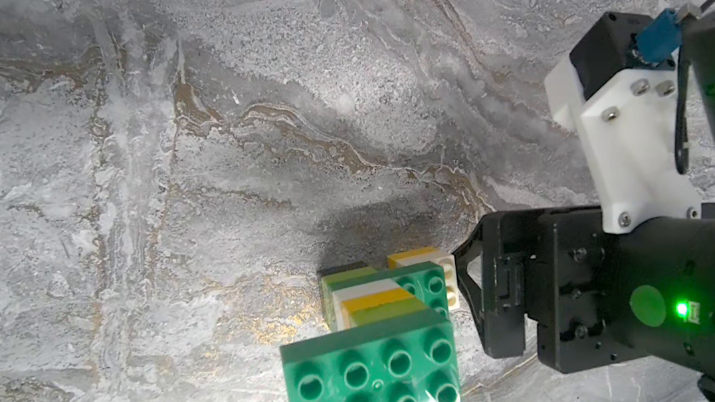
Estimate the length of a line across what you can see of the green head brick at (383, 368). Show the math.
Physical span ≈ 6.2 cm
Edges: (287, 390), (455, 353)
Span in pixels = √((455 − 287)² + (390 − 353)²) = 172 px
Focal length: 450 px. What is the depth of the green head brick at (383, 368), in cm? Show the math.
Depth = focal length × physical span / span in pixels = 450 × 6.2 / 172 = 16.2 cm
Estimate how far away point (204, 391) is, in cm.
27.5
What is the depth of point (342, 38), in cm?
27.4
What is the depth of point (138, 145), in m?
0.251
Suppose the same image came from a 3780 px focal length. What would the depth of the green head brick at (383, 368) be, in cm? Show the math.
Depth = focal length × physical span / span in pixels = 3780 × 6.2 / 172 = 136.3 cm
